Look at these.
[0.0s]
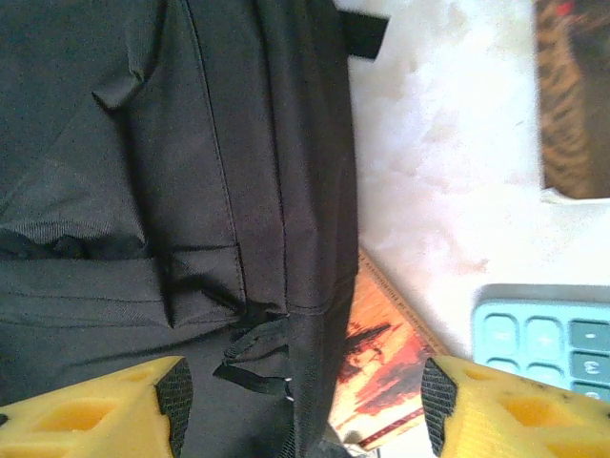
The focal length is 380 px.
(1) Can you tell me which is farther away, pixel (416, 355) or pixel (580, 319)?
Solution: Pixel (416, 355) is the farther one.
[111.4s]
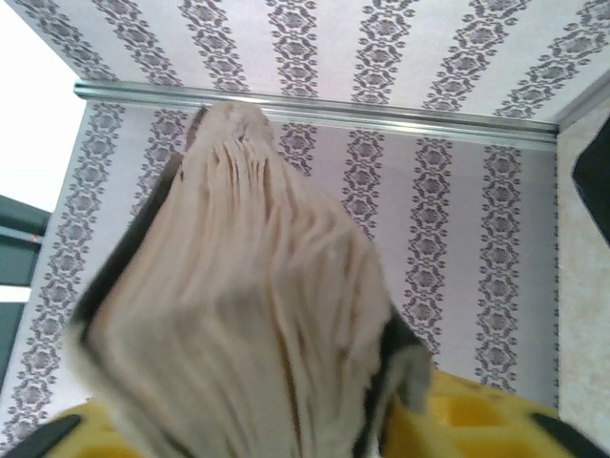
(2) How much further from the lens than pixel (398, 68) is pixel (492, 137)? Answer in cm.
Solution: 11.0 cm farther.
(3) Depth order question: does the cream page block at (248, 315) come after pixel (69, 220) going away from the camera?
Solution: No.
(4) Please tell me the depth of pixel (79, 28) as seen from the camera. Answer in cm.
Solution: Its depth is about 62.2 cm.
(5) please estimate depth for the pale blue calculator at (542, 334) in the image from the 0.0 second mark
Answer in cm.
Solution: I'd estimate 21.0 cm.
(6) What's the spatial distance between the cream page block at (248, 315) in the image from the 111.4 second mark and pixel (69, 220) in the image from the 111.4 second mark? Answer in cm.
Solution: It comes to 80.6 cm.
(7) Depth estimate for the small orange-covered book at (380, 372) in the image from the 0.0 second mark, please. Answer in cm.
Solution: Looks like 26.5 cm.
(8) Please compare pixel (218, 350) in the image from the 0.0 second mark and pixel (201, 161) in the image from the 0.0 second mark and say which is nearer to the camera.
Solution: Pretty sure it's pixel (201, 161) in the image from the 0.0 second mark.
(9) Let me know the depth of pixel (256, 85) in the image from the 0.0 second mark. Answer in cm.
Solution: That's 17.9 cm.
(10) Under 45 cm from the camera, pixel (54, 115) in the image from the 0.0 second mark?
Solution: Yes.
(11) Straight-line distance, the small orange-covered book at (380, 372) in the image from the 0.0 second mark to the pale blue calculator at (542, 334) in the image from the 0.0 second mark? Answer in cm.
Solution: I'd say 10.6 cm.
